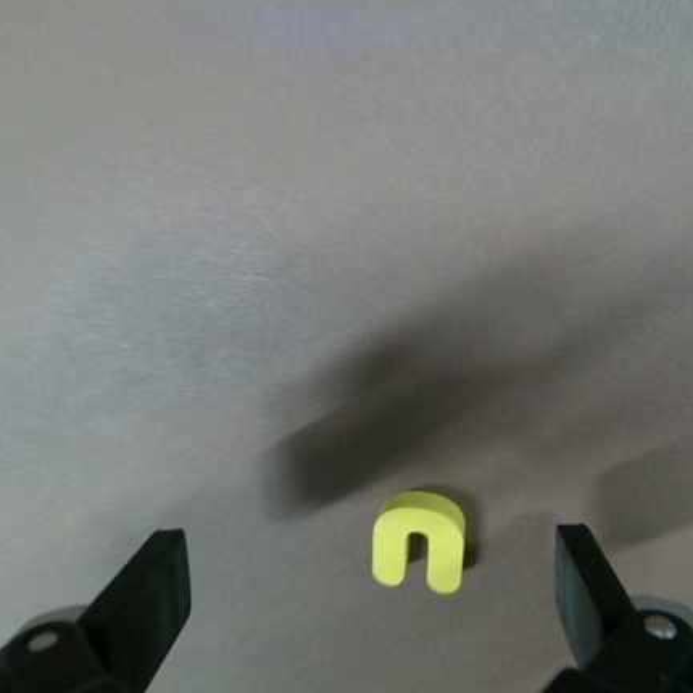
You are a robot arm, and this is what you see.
The distance separating the yellow letter at <421, 516> from the fingertips is 0.016 meters.
